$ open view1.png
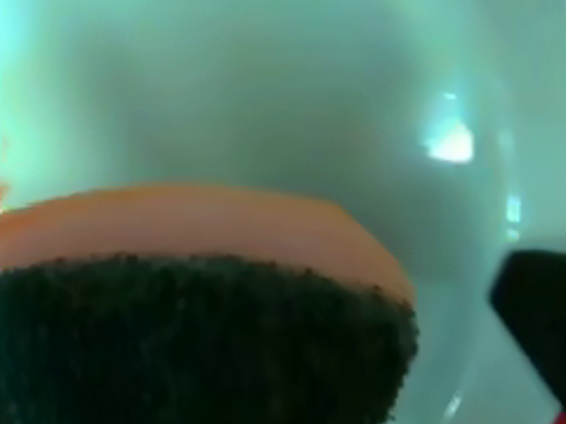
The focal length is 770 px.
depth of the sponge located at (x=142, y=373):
6.6 cm
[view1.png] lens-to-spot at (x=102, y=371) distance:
6.6 cm
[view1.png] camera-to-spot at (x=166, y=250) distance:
6.9 cm
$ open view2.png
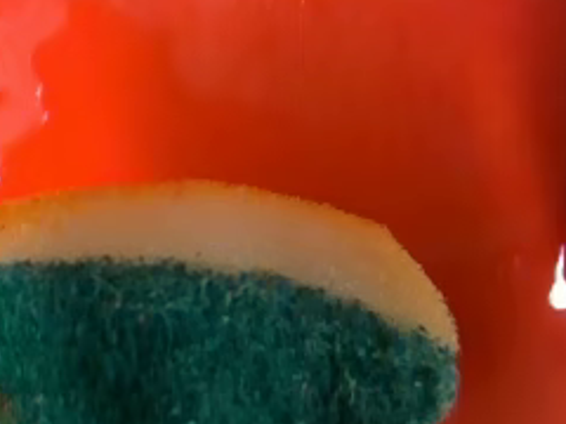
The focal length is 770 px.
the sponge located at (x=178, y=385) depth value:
6.9 cm
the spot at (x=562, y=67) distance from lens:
18.2 cm
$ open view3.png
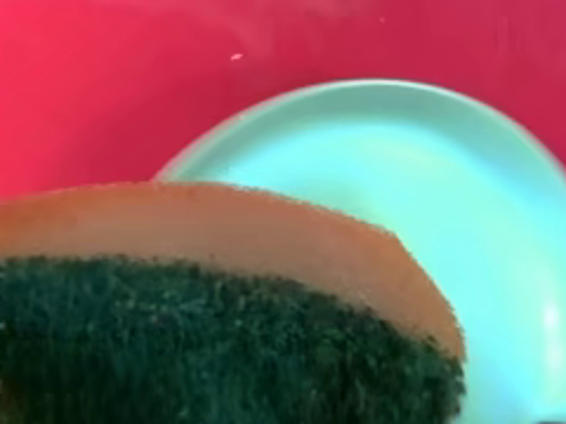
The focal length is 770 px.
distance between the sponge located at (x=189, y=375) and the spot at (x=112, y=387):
0.7 cm
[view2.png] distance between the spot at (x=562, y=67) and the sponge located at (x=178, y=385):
14.0 cm
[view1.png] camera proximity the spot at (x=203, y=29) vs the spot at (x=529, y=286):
The spot at (x=203, y=29)
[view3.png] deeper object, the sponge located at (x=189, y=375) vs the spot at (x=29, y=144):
The spot at (x=29, y=144)
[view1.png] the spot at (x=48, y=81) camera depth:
13.4 cm
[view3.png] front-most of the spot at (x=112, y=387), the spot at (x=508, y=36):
The spot at (x=112, y=387)
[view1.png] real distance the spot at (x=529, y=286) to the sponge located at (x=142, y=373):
13.2 cm
